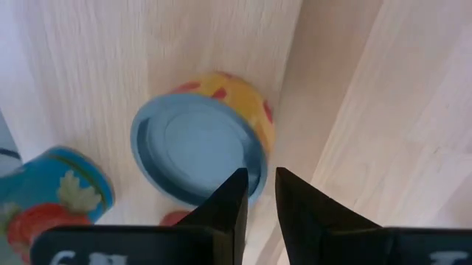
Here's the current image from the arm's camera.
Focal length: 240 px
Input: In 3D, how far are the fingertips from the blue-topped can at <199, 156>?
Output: about 3.6 cm
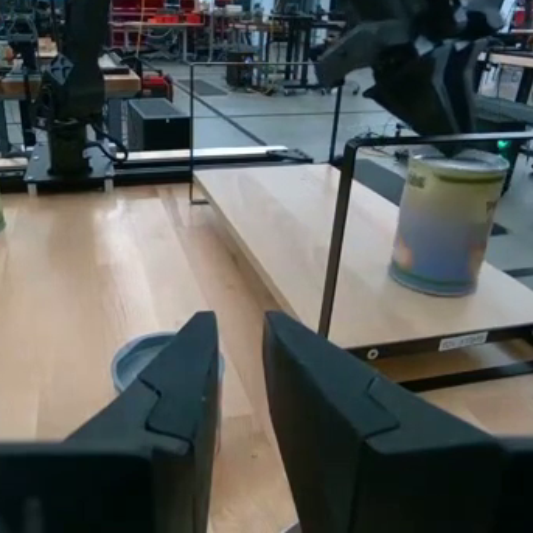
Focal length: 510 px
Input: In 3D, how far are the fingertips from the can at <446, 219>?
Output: about 30.4 cm
